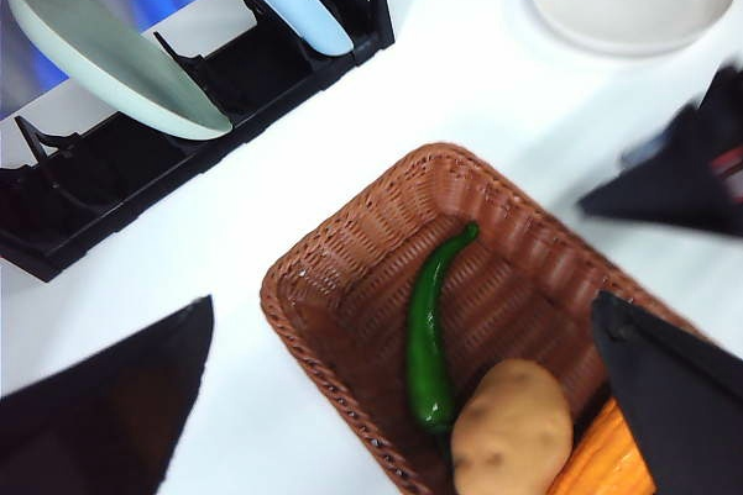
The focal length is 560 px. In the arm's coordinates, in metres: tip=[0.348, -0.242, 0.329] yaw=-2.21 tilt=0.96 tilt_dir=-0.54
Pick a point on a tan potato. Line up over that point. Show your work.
Tan potato: at (509, 431)
Spot straight below the gripper: (463, 469)
Error right in the image ≈ 0.028 m
Error up in the image ≈ 0.018 m
Image right, in the arm's axes = (cos(yaw), sin(yaw)) = (cos(-2.21), sin(-2.21)) = (-0.597, -0.803)
Image up, in the arm's axes = (-sin(yaw), cos(yaw)) = (0.803, -0.597)
Move = error right × image right + error up × image up = 0.028 × (-0.597, -0.803) + 0.018 × (0.803, -0.597) = (-0.002, -0.033) m
Target = tip + move = (0.348, -0.242) + (-0.002, -0.033) = (0.346, -0.275) m
Distance to move = √((-0.002)² + (-0.033)²) = 0.033 m
Already lined up (within 0.02 m)? 0.033 ≥ 0.02, so no
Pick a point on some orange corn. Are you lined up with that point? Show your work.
Orange corn: at (608, 461)
Spot straight below the gripper: (463, 469)
Error right in the image ≈ 0.081 m
Error up in the image ≈ 0.003 m
Image right, in the arm's axes = (cos(yaw), sin(yaw)) = (cos(-2.21), sin(-2.21)) = (-0.597, -0.803)
Image up, in the arm's axes = (-sin(yaw), cos(yaw)) = (0.803, -0.597)
Move = error right × image right + error up × image up = 0.081 × (-0.597, -0.803) + 0.003 × (0.803, -0.597) = (-0.046, -0.067) m
Target = tip + move = (0.348, -0.242) + (-0.046, -0.067) = (0.302, -0.309) m
Distance to move = √((-0.046)² + (-0.067)²) = 0.081 m
Lined up (within 0.02 m)? 0.081 ≥ 0.02, so no
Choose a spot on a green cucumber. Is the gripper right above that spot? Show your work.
Green cucumber: at (427, 337)
Spot straight below the gripper: (463, 469)
Error right in the image ≈ -0.021 m
Error up in the image ≈ 0.087 m
Image right, in the arm's axes = (cos(yaw), sin(yaw)) = (cos(-2.21), sin(-2.21)) = (-0.597, -0.803)
Image up, in the arm's axes = (-sin(yaw), cos(yaw)) = (0.803, -0.597)
Move = error right × image right + error up × image up = -0.021 × (-0.597, -0.803) + 0.087 × (0.803, -0.597) = (0.082, -0.035) m
Target = tip + move = (0.348, -0.242) + (0.082, -0.035) = (0.430, -0.277) m
Distance to move = √(0.082² + (-0.035)²) = 0.089 m
Lined up (within 0.02 m)? 0.089 ≥ 0.02, so no
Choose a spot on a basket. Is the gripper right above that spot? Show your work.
Basket: at (291, 322)
Spot straight below the gripper: (463, 469)
Error right in the image ≈ -0.112 m
Error up in the image ≈ 0.094 m
Image right, in the arm's axes = (cos(yaw), sin(yaw)) = (cos(-2.21), sin(-2.21)) = (-0.597, -0.803)
Image up, in the arm's axes = (-sin(yaw), cos(yaw)) = (0.803, -0.597)
Move = error right × image right + error up × image up = -0.112 × (-0.597, -0.803) + 0.094 × (0.803, -0.597) = (0.142, 0.034) m
Target = tip + move = (0.348, -0.242) + (0.142, 0.034) = (0.490, -0.208) m
Distance to move = √(0.142² + 0.034²) = 0.146 m
Lined up (within 0.02 m)? 0.146 ≥ 0.02, so no
